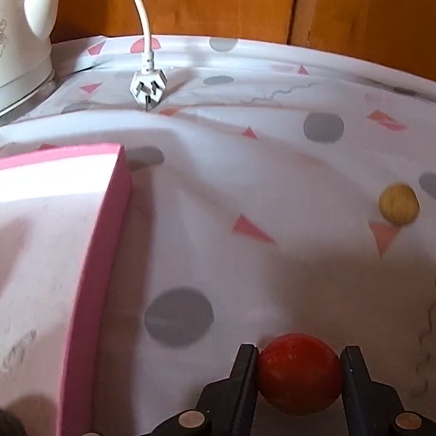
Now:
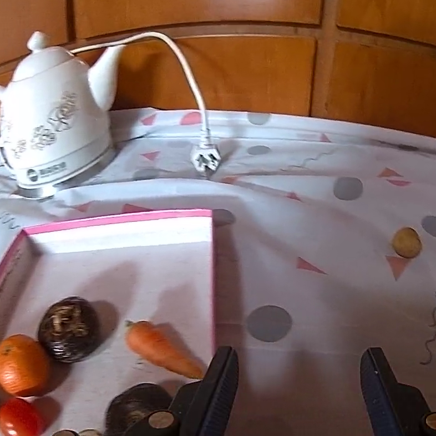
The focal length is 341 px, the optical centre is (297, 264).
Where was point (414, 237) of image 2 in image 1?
[409, 197]
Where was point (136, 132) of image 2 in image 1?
[81, 63]
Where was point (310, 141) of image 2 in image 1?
[284, 73]
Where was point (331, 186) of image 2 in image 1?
[302, 122]
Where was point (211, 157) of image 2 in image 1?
[153, 85]
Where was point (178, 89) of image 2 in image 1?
[130, 12]
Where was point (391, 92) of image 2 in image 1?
[389, 25]
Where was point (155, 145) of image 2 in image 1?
[99, 76]
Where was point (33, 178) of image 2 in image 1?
out of view
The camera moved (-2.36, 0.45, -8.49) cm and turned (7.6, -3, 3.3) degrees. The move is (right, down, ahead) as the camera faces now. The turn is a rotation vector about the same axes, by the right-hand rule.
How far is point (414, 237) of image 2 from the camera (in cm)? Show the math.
Match in image 1: (409, 197)
Lens distortion: too large to triangulate
Depth by eye ≈ 28.6 cm
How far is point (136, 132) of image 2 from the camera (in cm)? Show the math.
Match in image 1: (81, 63)
Lens distortion: too large to triangulate
Depth by eye ≈ 41.7 cm
